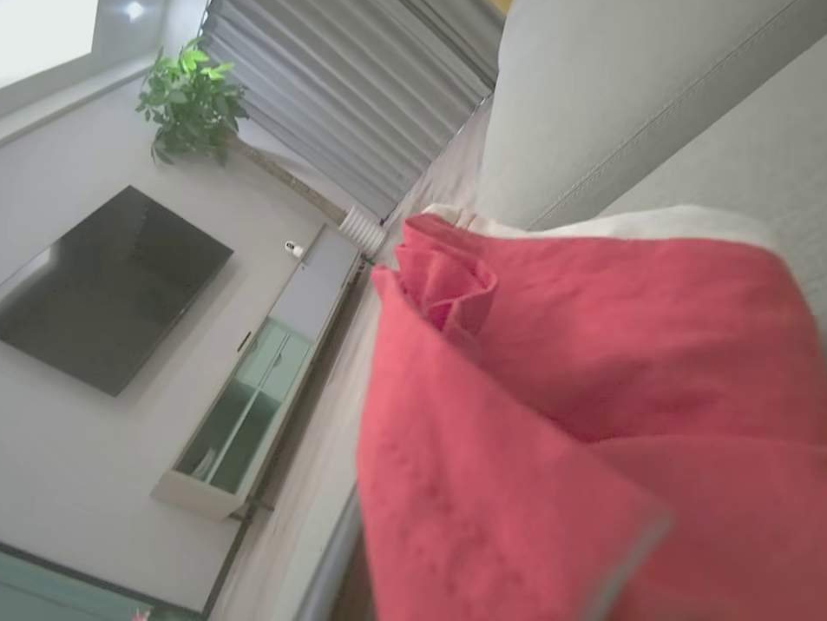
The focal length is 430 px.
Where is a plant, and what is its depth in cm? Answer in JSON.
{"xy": [192, 101], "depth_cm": 286.8}
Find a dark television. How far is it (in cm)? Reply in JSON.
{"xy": [91, 302], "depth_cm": 217.3}
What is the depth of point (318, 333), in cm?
266.7
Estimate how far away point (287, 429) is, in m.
2.50
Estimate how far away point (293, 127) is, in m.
3.77
